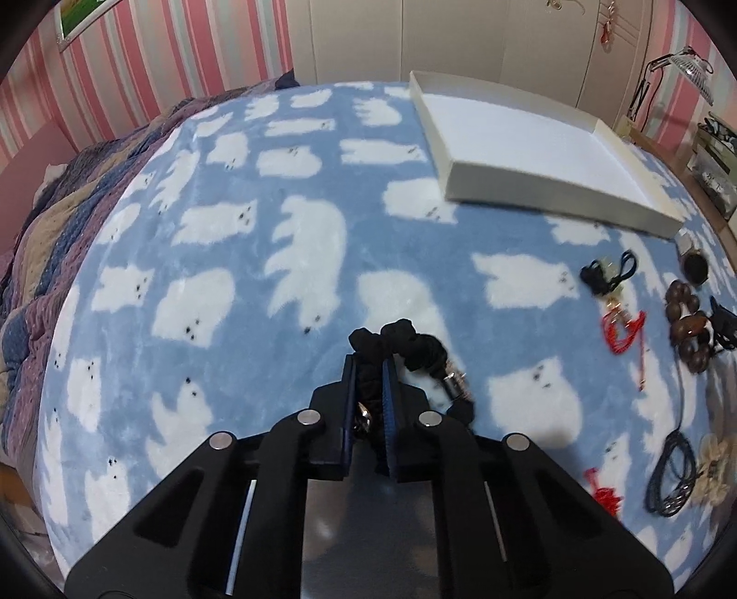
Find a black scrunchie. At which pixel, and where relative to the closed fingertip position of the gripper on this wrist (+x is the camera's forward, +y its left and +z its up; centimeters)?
(406,346), offset (-1.8, -1.5, 1.4)

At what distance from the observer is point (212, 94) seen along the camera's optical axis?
123.1 centimetres

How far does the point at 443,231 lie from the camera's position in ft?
0.581

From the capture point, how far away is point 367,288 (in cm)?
15.4

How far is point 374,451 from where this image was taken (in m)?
0.107

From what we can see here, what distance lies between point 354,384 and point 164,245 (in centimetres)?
18.2

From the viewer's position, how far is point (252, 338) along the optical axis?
0.138 metres

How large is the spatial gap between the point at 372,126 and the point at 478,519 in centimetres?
30.3

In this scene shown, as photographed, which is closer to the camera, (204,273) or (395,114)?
(204,273)

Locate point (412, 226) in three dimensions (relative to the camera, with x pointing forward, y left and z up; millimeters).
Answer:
(178, -29, 43)

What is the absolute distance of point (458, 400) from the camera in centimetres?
11.3

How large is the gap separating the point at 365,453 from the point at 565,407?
108 mm

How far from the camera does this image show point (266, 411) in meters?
0.119

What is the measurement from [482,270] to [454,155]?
5.03 inches

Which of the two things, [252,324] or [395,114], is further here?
[395,114]

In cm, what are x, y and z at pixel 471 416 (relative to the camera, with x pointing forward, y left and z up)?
(10.6, -4.4, -5.2)

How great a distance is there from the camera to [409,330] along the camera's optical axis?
4.69 inches
